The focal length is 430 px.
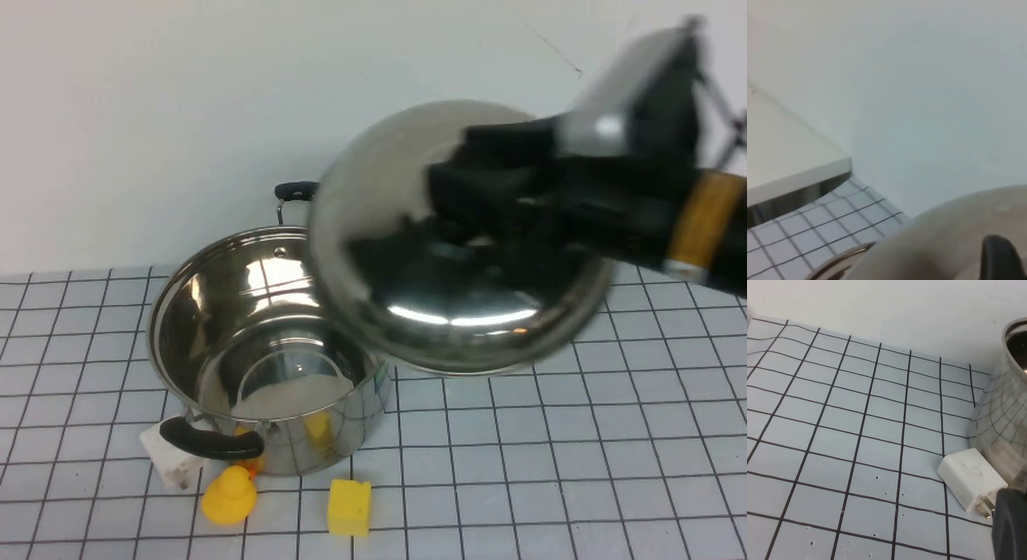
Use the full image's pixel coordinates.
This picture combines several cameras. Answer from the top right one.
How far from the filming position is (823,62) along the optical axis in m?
0.799

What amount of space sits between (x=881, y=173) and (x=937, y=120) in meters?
0.211

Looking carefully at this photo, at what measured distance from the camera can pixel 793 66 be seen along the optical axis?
35.61 inches

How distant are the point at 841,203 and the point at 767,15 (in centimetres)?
44.7

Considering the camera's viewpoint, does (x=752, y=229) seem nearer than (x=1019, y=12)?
No

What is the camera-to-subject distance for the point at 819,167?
2.621ft

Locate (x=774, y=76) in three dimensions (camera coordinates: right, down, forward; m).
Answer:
(-0.258, -0.144, 1.000)

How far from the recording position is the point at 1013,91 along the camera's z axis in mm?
454

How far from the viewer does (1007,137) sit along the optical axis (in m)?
0.481

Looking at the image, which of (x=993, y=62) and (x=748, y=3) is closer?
(x=993, y=62)

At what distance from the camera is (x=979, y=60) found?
19.03 inches

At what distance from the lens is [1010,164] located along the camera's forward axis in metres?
0.488

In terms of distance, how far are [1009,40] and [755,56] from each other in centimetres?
76.6

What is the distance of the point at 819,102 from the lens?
860 millimetres

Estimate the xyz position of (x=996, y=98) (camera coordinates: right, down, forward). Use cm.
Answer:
(12.3, -4.7, 47.8)

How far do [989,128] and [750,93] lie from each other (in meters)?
0.809

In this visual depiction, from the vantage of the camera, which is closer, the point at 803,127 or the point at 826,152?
the point at 826,152
